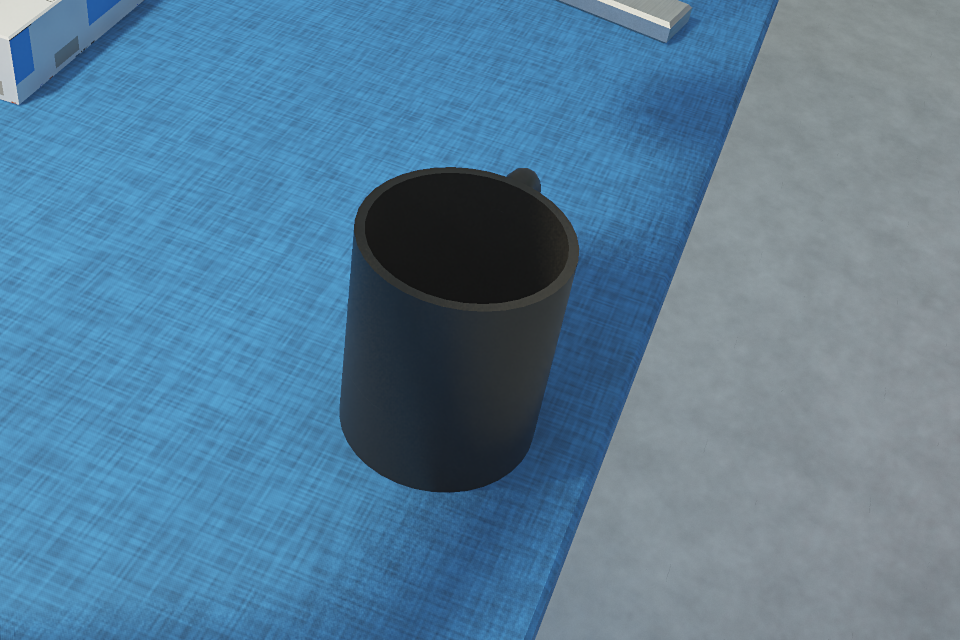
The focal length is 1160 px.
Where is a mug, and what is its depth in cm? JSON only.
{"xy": [440, 357], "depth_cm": 32.1}
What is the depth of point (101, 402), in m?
0.37
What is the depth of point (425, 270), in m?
0.38
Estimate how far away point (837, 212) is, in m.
1.60
